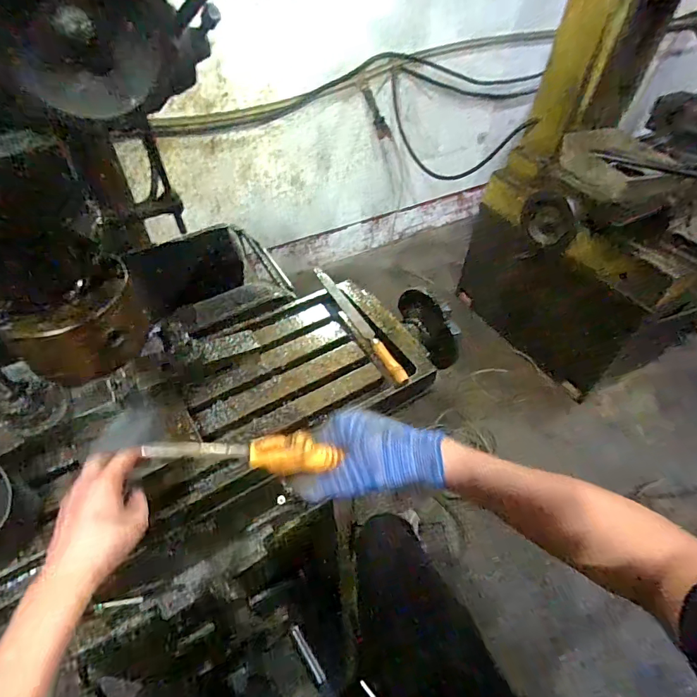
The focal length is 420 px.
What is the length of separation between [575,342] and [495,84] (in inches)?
46.48

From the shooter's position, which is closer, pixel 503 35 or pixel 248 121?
pixel 248 121

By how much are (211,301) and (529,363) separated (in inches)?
60.08

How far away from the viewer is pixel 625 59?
1230 millimetres

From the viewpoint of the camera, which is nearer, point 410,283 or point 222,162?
point 222,162

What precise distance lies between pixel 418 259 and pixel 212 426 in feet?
6.53

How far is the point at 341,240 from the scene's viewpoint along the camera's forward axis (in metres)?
2.14

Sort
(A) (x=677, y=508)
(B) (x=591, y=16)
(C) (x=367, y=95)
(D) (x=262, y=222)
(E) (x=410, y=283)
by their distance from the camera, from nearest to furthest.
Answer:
(B) (x=591, y=16), (A) (x=677, y=508), (C) (x=367, y=95), (D) (x=262, y=222), (E) (x=410, y=283)

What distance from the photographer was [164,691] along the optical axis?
1.961 ft

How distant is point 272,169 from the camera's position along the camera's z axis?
1.70 meters

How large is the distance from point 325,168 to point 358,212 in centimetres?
31.2

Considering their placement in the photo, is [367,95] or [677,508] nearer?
[677,508]

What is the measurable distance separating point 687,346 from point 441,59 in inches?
57.38

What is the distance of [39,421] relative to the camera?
0.48m

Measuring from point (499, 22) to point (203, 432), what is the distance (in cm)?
192.1

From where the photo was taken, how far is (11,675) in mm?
277

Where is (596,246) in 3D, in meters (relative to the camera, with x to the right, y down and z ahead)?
(0.790, -0.326, 1.348)

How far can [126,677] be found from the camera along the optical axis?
0.60 meters

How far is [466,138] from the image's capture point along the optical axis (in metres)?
2.09

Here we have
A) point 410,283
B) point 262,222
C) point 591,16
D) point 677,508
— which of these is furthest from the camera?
point 410,283

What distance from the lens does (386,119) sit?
173.0 centimetres

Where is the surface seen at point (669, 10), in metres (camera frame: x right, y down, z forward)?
(0.854, -0.900, 1.124)

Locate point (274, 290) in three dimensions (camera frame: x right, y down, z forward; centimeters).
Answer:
(-12.2, -9.6, 70.0)
